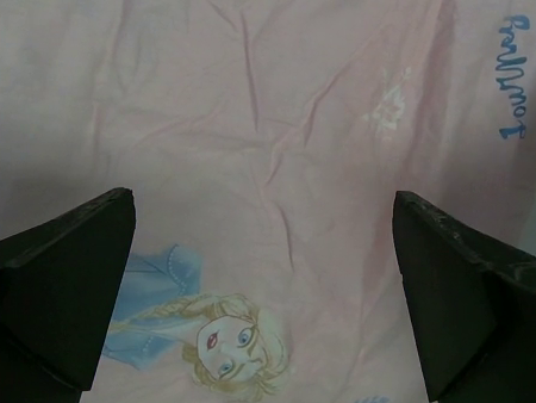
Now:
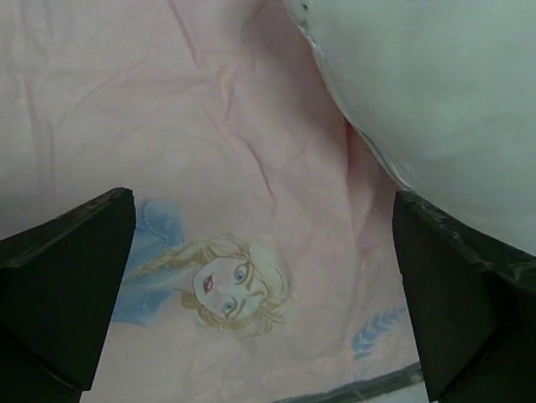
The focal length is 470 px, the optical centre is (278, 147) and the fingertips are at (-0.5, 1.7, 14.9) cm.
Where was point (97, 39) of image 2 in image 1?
[173, 86]
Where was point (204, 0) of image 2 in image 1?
[277, 71]
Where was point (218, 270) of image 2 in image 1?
[224, 328]
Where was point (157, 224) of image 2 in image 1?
[179, 271]
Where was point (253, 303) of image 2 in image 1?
[250, 369]
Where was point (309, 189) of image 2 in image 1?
[328, 267]
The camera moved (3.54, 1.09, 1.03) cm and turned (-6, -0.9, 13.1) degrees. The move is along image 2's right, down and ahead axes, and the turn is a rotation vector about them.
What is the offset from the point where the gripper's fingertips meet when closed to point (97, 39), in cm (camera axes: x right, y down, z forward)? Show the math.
Match in image 1: (173, 86)
Lens distortion: small
Corrected for the turn = (173, 86) rotated by (6, 0.9, -13.1) degrees = (162, 61)
Parallax in x = 162 − 97 = 65 px
Pixels from centre = 162 − 278 = -116 px
Depth = (focal length × move right − pixels from centre × move ahead) ÷ parallax = (470 × 3.54 − (-116) × 1.03) ÷ 65 = (1663.8 − (-119.48)) ÷ 65 = 1783.28 ÷ 65 = 27.4 cm
Right of the camera = (x − centre x) × depth ÷ focal length = (97 − 278) × 27.4 ÷ 470 = -10.6 cm
Down from the camera = (y − centre y) × depth ÷ focal length = (39 − 147) × 27.4 ÷ 470 = -6.3 cm
From the fingertips = (right, down, depth) − fingertips = (-10.6, -6.3, 27.4) − (-0.5, 1.7, 14.9) = (-10.1, -8.0, 12.5) cm
Would the fingertips close on that exact spot? no
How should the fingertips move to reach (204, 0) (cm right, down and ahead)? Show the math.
Match in image 1: (277, 71)
Lens distortion: small
Corrected for the turn = (277, 71) rotated by (6, 0.9, -13.1) degrees = (261, 21)
Parallax in x = 261 − 204 = 57 px
Pixels from centre = 261 − 278 = -17 px
Depth = (focal length × move right − pixels from centre × move ahead) ÷ parallax = (470 × 3.54 − (-17) × 1.03) ÷ 57 = (1663.8 − (-17.51)) ÷ 57 = 1681.31 ÷ 57 = 29.5 cm
Right of the camera = (x − centre x) × depth ÷ focal length = (204 − 278) × 29.5 ÷ 470 = -4.6 cm
Down from the camera = (y − centre y) × depth ÷ focal length = (0 − 147) × 29.5 ÷ 470 = -9.2 cm
From the fingertips = (right, down, depth) − fingertips = (-4.6, -9.2, 29.5) − (-0.5, 1.7, 14.9) = (-4.1, -10.9, 14.6) cm
Would the fingertips close on that exact spot? no
